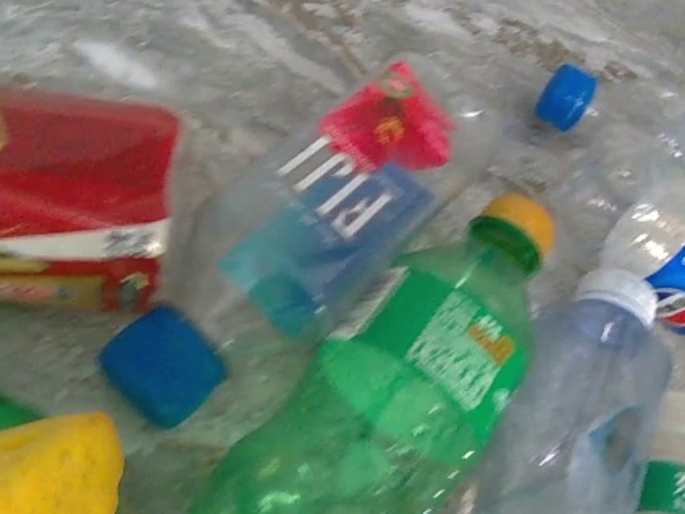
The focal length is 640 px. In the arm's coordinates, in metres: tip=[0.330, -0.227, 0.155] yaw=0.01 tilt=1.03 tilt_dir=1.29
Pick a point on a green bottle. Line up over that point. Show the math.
Green bottle: pixel (369, 450)
Going straight down, the gripper lands at: (283, 497)
Gap right in the picture ≈ 0.020 m
Gap up in the picture ≈ 0.013 m
Picture right, in the arm's axes = (cos(yaw), sin(yaw)) = (cos(0.01), sin(0.01)) = (1.000, 0.010)
Picture up, in the arm's axes = (-sin(yaw), cos(yaw)) = (-0.010, 1.000)
Move = gap right × picture right + gap up × picture up = 0.020 × (1.000, 0.010) + 0.013 × (-0.010, 1.000) = (0.020, 0.013) m
New position = tip + move = (0.330, -0.227) + (0.020, 0.013) = (0.350, -0.214) m
Length of the move = √(0.020² + 0.013²) = 0.024 m
Lined up before moving (within 0.02 m)? 0.024 ≥ 0.02, so no
